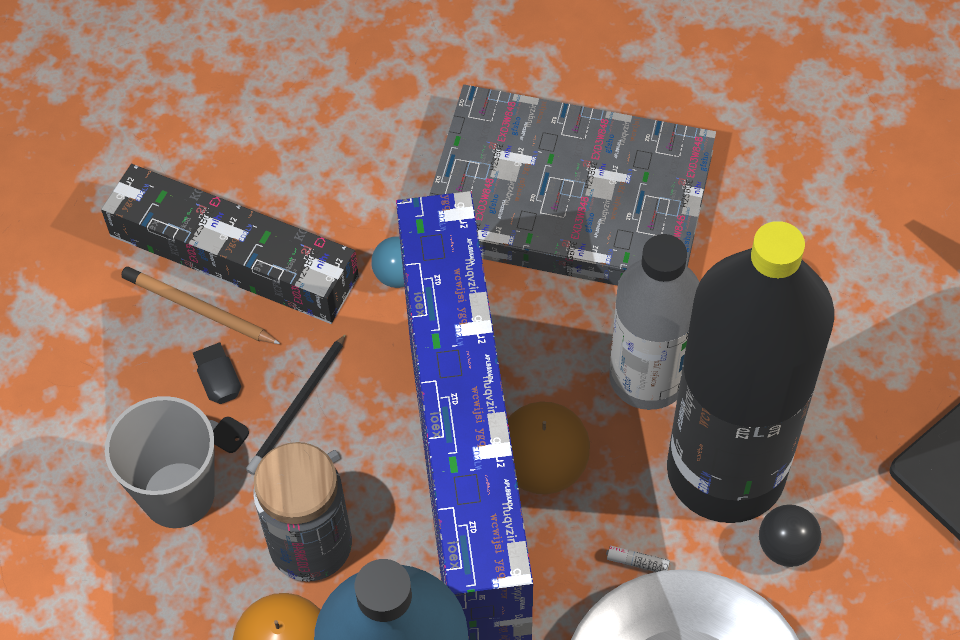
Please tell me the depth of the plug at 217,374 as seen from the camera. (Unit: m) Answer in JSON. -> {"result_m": 1.39}
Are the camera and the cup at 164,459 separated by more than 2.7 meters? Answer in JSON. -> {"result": false}
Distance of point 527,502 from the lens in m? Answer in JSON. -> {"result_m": 1.35}
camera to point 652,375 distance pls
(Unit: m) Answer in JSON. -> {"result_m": 1.34}
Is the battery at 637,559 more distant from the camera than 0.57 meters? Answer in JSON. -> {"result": true}
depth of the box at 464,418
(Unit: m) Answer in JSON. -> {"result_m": 1.16}
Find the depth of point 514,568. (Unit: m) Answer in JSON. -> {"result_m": 1.11}
